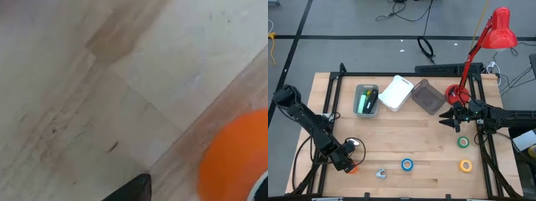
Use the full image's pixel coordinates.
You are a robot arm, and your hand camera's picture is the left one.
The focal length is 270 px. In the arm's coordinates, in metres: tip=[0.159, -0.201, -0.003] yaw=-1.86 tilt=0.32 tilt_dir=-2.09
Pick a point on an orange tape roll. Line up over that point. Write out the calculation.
Orange tape roll: pixel (229, 170)
Spot straight below the gripper: (199, 182)
Offset right in the image ≈ 0.005 m
Offset up in the image ≈ 0.013 m
Image right, in the arm's axes = (cos(yaw), sin(yaw)) = (cos(-1.86), sin(-1.86)) = (-0.285, -0.958)
Image up, in the arm's axes = (-sin(yaw), cos(yaw)) = (0.958, -0.285)
Move = offset right × image right + offset up × image up = 0.005 × (-0.285, -0.958) + 0.013 × (0.958, -0.285) = (0.011, -0.008) m
Goal = tip + move = (0.159, -0.201) + (0.011, -0.008) = (0.170, -0.209) m
Distance to move = √(0.011² + (-0.008)²) = 0.014 m
Lined up before the move (within 0.02 m)? 0.014 < 0.02, so yes
